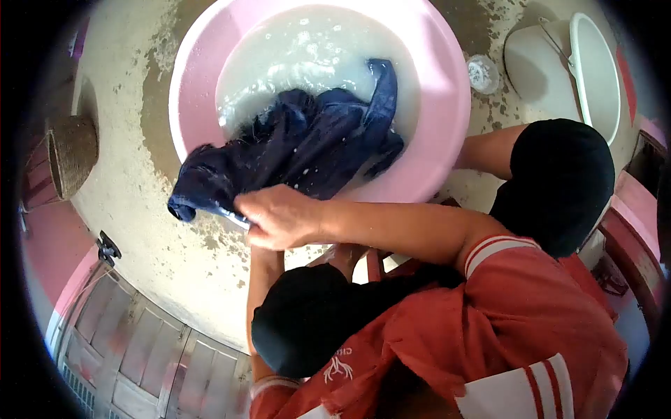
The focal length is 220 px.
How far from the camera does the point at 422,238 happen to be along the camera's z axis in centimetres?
24.5

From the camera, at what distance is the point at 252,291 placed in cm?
33.5

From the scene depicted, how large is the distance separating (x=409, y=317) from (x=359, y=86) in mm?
435

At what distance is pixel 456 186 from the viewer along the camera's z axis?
2.045 feet

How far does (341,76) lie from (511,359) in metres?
0.508

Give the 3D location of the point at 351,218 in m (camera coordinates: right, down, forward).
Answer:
(0.005, 0.004, 0.270)

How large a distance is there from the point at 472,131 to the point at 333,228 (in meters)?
0.524

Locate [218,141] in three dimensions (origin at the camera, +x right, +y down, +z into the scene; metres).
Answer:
(-0.302, -0.173, 0.416)

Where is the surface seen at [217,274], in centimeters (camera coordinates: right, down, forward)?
(-59.6, 27.1, 82.3)

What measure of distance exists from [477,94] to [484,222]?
1.490 feet

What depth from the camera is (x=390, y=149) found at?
470 mm

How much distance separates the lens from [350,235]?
26.7 cm

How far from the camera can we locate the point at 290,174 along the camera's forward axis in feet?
1.149

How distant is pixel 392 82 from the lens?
14.57 inches

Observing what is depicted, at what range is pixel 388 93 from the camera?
1.257 ft

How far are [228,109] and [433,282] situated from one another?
0.561 m

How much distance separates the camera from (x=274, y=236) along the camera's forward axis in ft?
0.857
